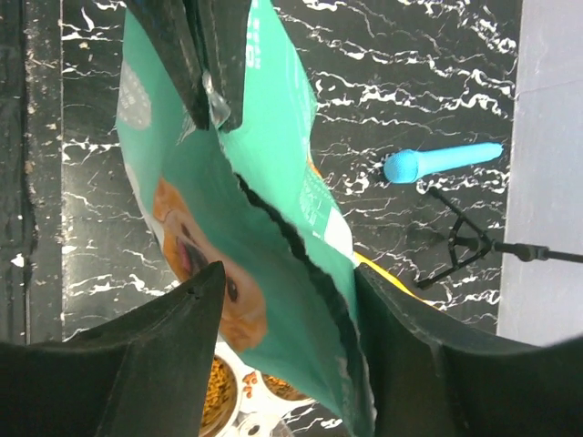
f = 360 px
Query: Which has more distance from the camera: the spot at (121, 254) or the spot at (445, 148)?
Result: The spot at (445, 148).
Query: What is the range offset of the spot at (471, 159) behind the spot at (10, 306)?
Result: 19.9 cm.
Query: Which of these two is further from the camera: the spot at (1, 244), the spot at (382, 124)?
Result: The spot at (382, 124).
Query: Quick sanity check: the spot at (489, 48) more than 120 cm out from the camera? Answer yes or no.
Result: No.
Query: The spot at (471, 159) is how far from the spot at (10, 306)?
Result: 65.4 cm.
